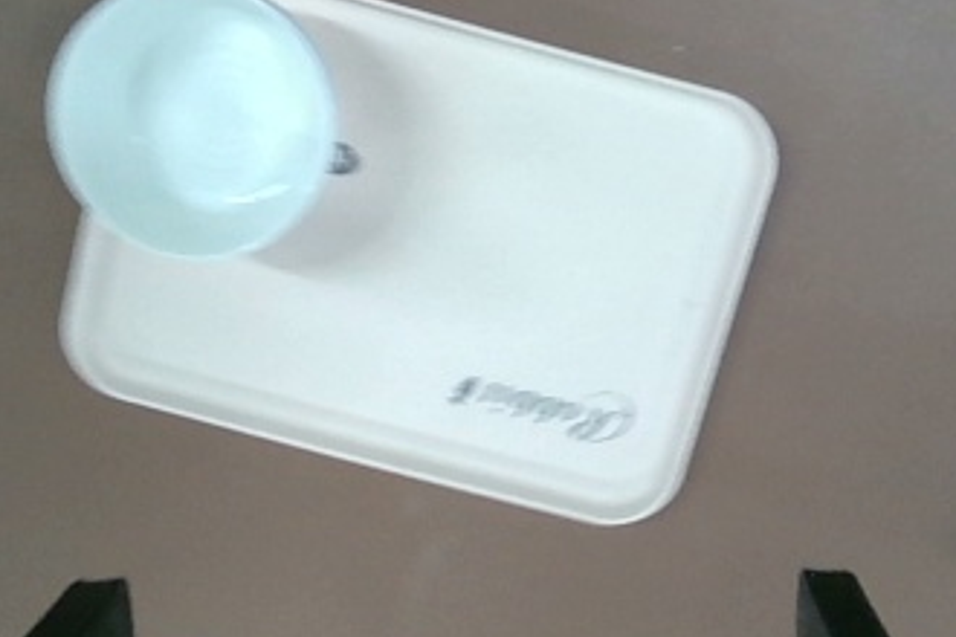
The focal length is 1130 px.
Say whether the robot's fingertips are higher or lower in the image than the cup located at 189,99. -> The robot's fingertips are lower in the image.
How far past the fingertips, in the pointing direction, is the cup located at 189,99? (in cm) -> About 34.6 cm, forward only.
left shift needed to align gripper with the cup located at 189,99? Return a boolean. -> True
